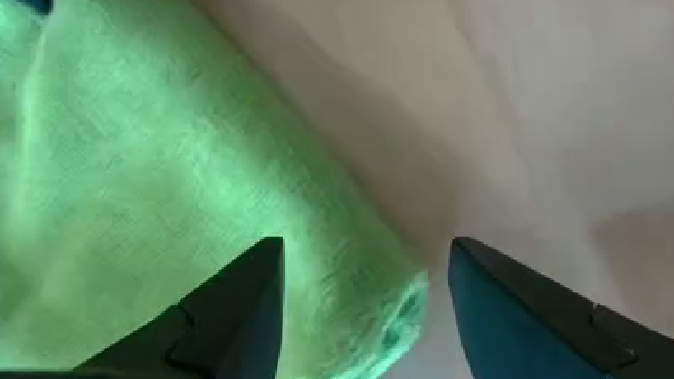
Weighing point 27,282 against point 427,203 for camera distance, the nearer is point 427,203.
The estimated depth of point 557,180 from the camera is 121 mm.
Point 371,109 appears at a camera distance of 138 mm.
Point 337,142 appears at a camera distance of 142 mm.
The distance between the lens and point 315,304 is 132 mm.
